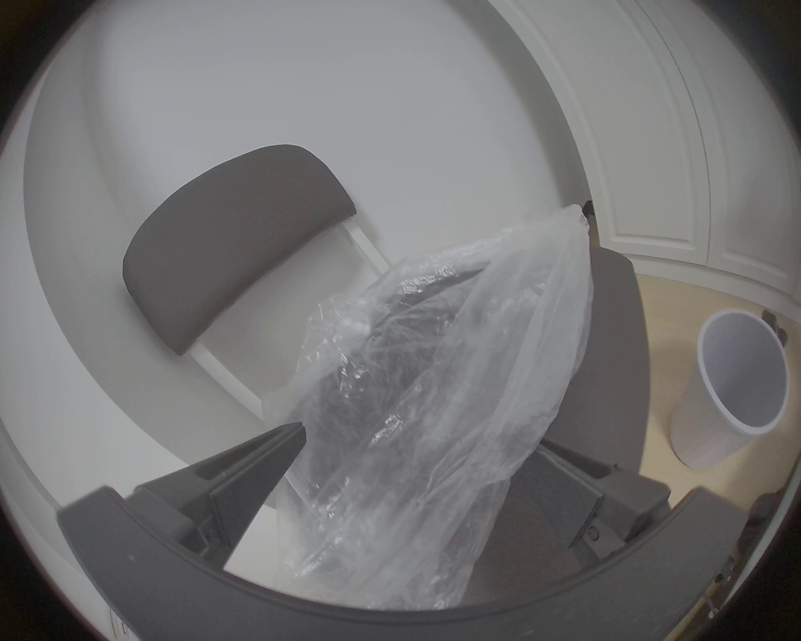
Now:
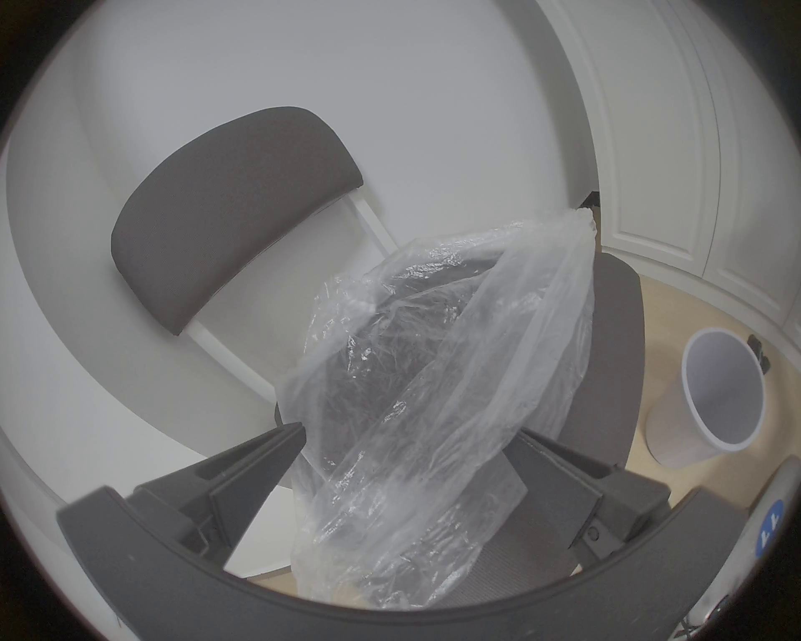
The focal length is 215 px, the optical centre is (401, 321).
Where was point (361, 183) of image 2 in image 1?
[354, 212]
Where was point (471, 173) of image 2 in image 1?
[462, 195]
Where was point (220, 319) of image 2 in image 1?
[221, 342]
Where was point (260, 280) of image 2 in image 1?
[262, 307]
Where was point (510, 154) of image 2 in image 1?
[499, 173]
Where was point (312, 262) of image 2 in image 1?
[312, 289]
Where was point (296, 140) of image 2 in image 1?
[291, 175]
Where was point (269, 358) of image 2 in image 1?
[272, 384]
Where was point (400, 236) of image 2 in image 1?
[397, 261]
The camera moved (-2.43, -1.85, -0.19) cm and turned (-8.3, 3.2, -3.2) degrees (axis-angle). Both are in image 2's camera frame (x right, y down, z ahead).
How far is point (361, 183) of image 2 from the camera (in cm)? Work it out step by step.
Match in image 1: (354, 212)
Lens distortion: too large to triangulate
Depth by eye ≈ 33.1 cm
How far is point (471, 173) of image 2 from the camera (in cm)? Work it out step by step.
Match in image 1: (462, 195)
Lens distortion: too large to triangulate
Depth by eye ≈ 48.2 cm
